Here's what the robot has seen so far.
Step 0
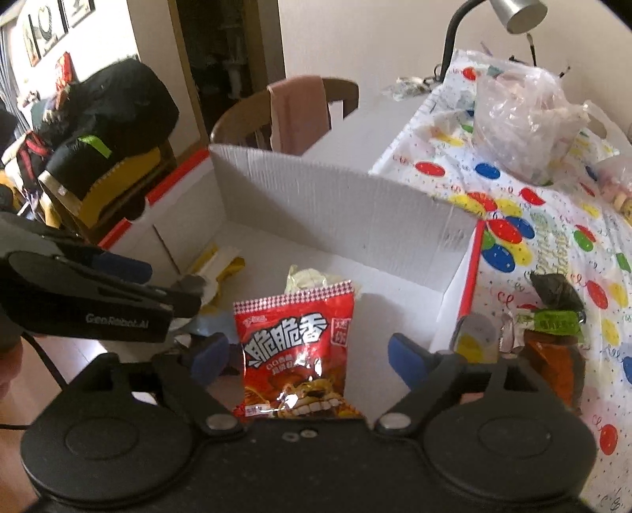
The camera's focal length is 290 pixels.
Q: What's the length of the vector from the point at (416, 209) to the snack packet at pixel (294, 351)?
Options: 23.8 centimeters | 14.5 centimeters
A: 14.5 centimeters
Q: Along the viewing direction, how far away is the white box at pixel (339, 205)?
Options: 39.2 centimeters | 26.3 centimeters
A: 26.3 centimeters
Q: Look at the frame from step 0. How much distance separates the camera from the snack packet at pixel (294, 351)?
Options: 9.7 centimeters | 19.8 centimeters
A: 19.8 centimeters
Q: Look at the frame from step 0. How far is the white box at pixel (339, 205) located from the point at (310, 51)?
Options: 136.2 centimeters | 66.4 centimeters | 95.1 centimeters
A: 95.1 centimeters
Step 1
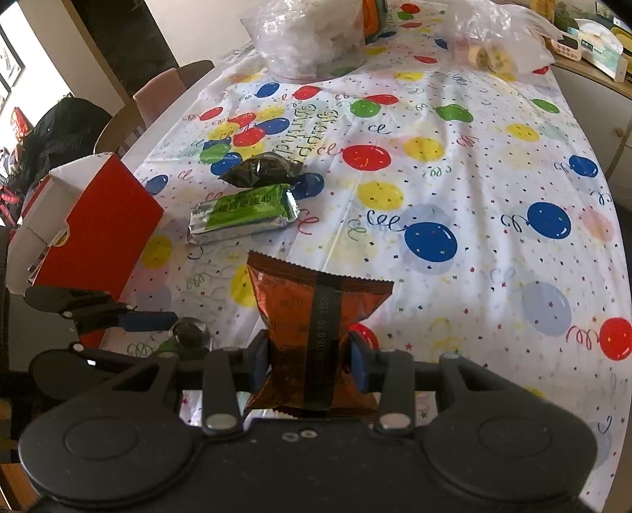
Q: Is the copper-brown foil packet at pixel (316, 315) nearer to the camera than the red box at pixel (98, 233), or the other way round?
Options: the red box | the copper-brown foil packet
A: the copper-brown foil packet
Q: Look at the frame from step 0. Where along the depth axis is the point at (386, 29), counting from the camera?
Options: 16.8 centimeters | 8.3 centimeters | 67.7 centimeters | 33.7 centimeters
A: 67.7 centimeters
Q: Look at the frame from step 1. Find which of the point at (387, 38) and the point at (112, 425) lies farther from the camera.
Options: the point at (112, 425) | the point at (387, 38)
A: the point at (387, 38)
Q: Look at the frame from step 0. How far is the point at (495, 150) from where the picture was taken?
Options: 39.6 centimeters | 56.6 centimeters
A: 39.6 centimeters
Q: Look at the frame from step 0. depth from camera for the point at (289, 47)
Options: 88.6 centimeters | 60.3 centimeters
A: 88.6 centimeters
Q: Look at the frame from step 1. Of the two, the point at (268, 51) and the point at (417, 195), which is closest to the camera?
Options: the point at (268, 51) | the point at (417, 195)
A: the point at (417, 195)
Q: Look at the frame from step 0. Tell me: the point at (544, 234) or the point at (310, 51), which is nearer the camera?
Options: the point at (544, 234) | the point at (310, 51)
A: the point at (544, 234)
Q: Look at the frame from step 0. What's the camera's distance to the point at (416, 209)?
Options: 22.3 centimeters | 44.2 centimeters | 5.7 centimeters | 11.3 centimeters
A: 22.3 centimeters
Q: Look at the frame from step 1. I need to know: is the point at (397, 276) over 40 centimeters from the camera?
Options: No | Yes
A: No
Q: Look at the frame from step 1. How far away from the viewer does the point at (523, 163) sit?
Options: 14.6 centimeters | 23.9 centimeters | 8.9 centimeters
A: 23.9 centimeters
